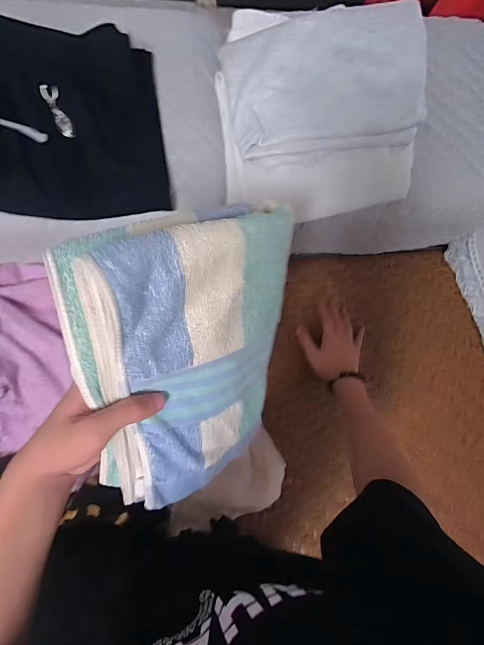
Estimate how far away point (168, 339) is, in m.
0.264
